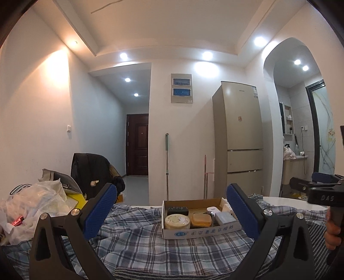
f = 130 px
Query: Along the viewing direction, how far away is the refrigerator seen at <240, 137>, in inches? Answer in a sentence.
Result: The camera sees the refrigerator seen at <240, 137> at a depth of 53.2 inches.
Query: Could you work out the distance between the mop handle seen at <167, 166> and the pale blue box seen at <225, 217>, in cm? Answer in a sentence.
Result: The straight-line distance between the mop handle seen at <167, 166> and the pale blue box seen at <225, 217> is 149.2 centimetres.
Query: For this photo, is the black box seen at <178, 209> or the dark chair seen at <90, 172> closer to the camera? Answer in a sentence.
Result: The black box seen at <178, 209> and the dark chair seen at <90, 172> differ in depth, and the closer of them is the black box.
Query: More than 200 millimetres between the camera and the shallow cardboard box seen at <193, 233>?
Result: yes
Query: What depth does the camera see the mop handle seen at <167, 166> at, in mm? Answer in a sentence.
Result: The depth of the mop handle seen at <167, 166> is 1806 millimetres.
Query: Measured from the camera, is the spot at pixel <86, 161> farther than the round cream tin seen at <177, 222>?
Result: yes
